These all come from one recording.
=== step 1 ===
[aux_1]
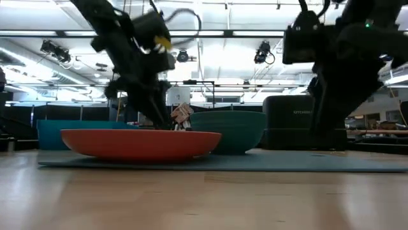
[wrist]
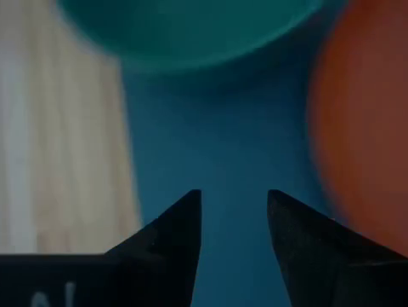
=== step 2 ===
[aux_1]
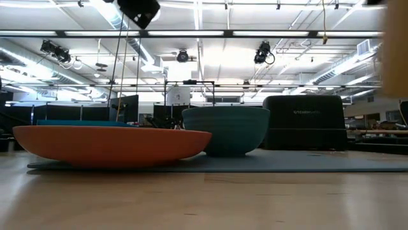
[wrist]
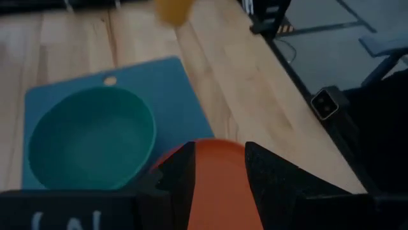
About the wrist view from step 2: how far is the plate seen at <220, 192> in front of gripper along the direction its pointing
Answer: 0.133 metres
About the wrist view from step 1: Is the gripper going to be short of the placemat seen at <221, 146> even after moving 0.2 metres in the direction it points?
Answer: No
